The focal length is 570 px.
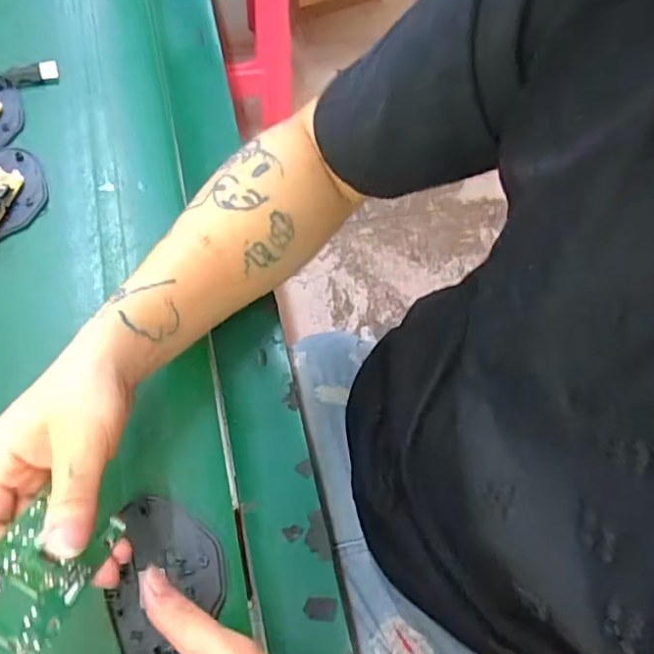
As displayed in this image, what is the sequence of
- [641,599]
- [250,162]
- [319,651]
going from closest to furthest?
[641,599], [319,651], [250,162]

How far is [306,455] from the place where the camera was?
0.374 metres

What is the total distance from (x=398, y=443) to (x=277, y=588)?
0.181 metres

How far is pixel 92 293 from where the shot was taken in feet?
1.338

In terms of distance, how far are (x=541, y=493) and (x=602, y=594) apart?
5.4 cm

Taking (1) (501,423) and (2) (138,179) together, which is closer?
(1) (501,423)

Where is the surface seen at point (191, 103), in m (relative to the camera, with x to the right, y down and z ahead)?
(-0.131, -0.206, 0.532)

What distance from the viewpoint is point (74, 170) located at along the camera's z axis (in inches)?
17.92

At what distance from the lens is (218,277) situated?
34.8 cm

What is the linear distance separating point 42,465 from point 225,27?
5.734 feet

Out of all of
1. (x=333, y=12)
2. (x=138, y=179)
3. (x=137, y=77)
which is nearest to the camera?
(x=138, y=179)

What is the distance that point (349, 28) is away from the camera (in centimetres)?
176.9

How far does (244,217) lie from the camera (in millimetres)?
356

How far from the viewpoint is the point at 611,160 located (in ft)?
0.754

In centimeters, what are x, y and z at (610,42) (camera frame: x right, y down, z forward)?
(9.0, -9.3, 22.2)

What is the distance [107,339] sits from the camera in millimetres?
291

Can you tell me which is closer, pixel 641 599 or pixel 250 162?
pixel 641 599

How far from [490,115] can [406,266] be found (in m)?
1.095

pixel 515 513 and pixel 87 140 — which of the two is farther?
pixel 87 140

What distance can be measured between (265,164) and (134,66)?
0.810ft

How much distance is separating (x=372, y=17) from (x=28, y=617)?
1.888 m

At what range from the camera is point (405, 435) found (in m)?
0.475

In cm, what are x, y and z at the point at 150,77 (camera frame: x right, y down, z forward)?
(-16.5, -22.5, 51.5)
